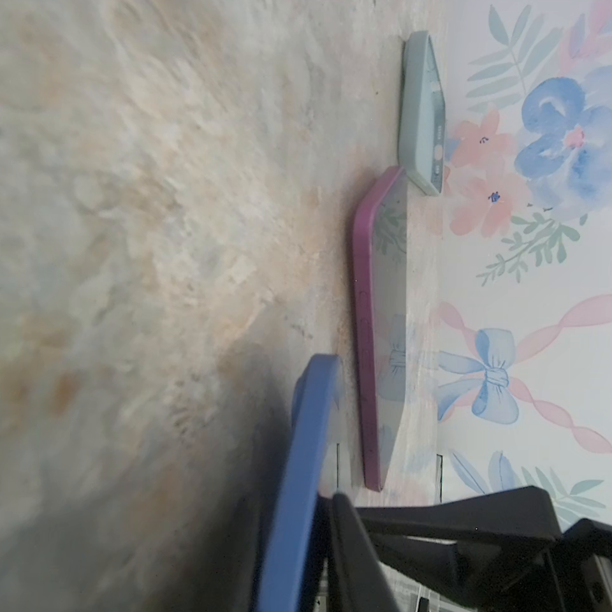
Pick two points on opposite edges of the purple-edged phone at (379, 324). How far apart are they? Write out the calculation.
Physical size ≈ 14.4 cm
Edges: (379, 178), (379, 490)
Apparent size = 490 − 178 = 312 px
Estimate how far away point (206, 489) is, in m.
0.09
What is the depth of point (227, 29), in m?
0.09
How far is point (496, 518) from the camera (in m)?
0.16
